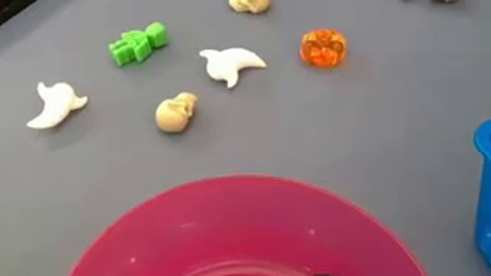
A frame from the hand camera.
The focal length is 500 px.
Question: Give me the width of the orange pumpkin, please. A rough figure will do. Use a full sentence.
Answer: The orange pumpkin has a width of 24 mm.

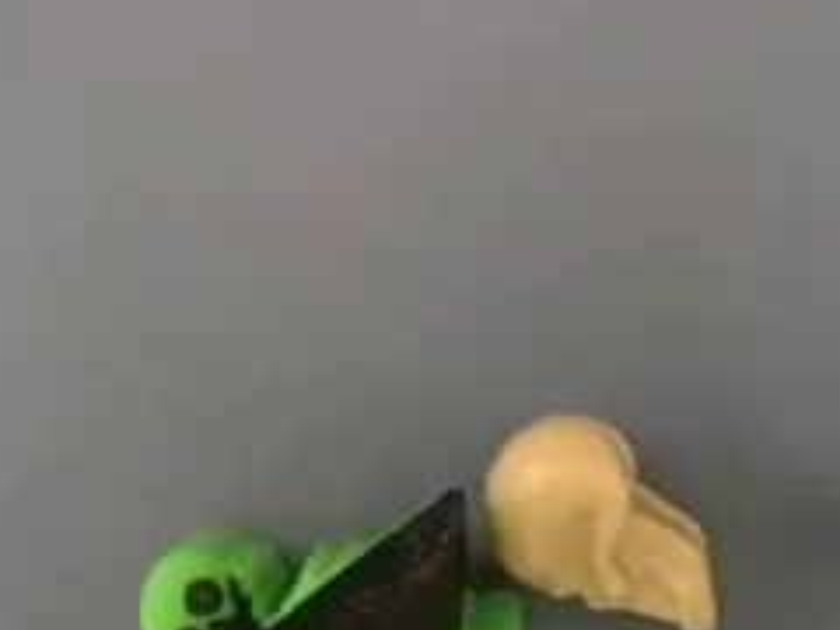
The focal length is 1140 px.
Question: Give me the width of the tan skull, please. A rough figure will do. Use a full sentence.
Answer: The tan skull has a width of 14 mm.

